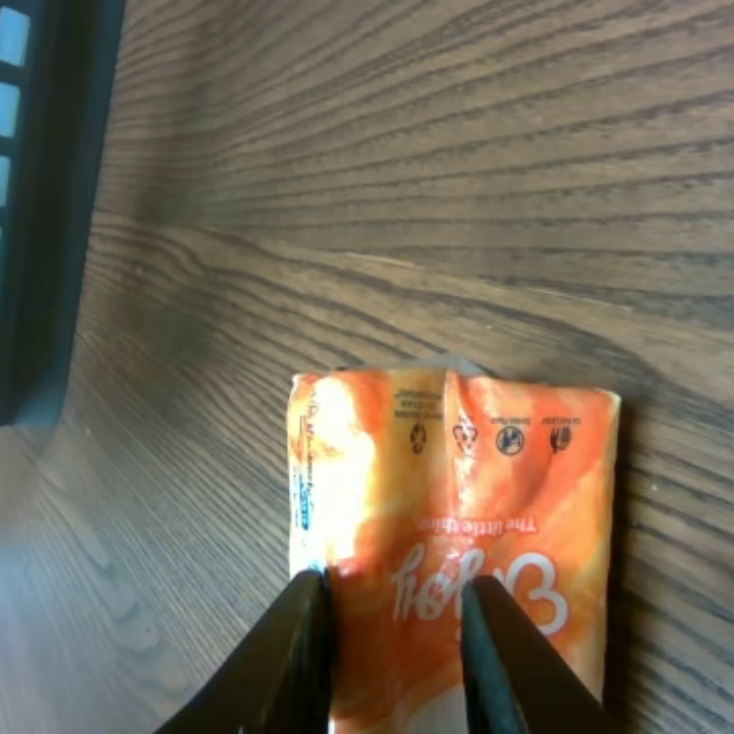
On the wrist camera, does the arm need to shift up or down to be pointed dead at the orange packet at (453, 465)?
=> up
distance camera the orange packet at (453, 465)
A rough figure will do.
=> ~10 centimeters
